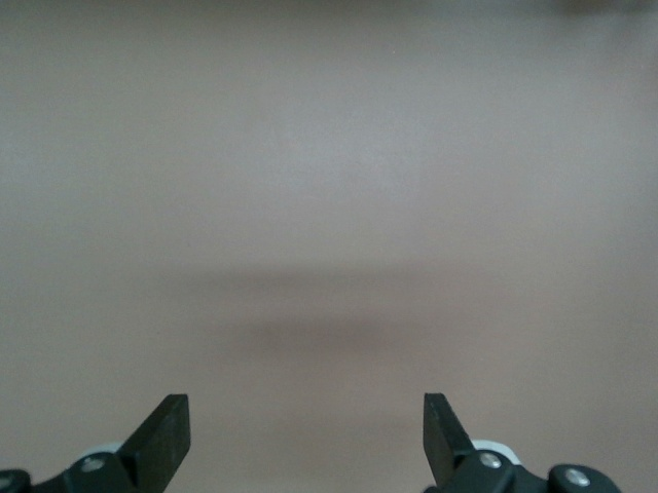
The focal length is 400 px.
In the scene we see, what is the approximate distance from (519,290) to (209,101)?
1.642 feet

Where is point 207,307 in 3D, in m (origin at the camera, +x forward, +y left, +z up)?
(0.561, 0.176, -0.080)

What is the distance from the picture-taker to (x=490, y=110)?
0.532 m

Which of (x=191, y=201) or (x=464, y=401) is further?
(x=464, y=401)

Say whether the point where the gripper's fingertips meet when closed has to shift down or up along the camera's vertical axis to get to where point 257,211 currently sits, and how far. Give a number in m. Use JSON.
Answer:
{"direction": "up", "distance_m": 0.117}

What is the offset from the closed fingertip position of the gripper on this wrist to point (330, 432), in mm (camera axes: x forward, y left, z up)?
(423, -8, -207)

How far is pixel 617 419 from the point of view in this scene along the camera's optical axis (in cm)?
59.0

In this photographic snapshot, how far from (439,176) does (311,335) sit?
0.285 metres

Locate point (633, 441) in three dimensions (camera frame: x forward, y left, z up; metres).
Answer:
(0.594, -0.453, -0.286)

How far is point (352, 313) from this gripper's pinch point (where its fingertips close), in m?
0.404

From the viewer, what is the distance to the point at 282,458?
590 mm

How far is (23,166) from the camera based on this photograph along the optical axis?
532 millimetres

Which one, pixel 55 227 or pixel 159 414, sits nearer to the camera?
pixel 159 414

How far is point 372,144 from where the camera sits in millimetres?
536

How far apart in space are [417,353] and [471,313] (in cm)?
9.6

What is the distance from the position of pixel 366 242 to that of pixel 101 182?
370 mm

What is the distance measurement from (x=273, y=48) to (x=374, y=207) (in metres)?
0.247

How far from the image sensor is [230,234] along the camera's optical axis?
0.549 m

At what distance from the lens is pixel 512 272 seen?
56.1cm

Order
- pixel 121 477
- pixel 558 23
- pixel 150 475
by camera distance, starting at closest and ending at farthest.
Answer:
pixel 121 477 → pixel 150 475 → pixel 558 23

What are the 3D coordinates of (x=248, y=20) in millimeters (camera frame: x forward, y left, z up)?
(513, 109, 300)

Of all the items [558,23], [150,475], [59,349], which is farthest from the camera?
[59,349]

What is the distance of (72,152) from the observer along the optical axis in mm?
531

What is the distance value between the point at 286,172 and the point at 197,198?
0.126 meters

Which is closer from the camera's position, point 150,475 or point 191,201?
point 150,475

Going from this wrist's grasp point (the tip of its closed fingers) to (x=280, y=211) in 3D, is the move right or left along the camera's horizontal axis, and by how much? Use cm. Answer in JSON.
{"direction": "left", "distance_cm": 6.1}

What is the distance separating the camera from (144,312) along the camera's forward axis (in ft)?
1.837
